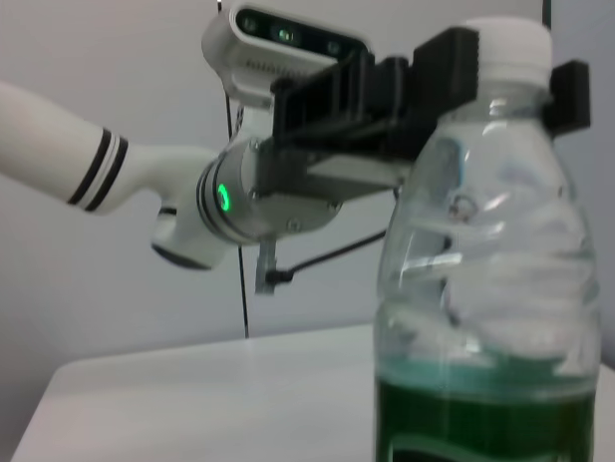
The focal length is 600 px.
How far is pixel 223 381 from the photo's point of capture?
640mm

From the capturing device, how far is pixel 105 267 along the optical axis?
2.324 ft

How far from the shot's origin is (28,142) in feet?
1.069

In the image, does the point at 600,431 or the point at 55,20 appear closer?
the point at 600,431

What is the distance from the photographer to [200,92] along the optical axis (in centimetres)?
70.4

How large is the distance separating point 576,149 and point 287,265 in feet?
1.254

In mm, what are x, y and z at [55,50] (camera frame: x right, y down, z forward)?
(-273, -195, 664)

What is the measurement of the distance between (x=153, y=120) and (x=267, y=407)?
347mm

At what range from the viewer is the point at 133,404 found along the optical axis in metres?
0.601

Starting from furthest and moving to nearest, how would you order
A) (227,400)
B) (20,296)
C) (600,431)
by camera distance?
1. (20,296)
2. (227,400)
3. (600,431)

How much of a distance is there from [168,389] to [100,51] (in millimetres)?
374

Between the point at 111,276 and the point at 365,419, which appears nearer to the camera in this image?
the point at 365,419

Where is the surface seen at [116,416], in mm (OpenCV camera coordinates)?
(-182, 176, 580)

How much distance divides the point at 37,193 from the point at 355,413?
0.418 meters

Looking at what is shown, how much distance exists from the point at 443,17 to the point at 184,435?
0.562 m

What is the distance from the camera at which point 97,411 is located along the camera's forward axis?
0.591 metres

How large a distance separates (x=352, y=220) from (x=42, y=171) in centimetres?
48.1

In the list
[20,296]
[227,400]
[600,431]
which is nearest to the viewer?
[600,431]

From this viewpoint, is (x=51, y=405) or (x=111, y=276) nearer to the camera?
(x=51, y=405)

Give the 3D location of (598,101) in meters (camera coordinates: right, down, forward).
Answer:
(0.331, -0.147, 0.690)

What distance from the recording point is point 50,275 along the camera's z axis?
695mm

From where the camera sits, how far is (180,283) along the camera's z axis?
2.408 ft

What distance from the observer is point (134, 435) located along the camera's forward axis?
543 mm
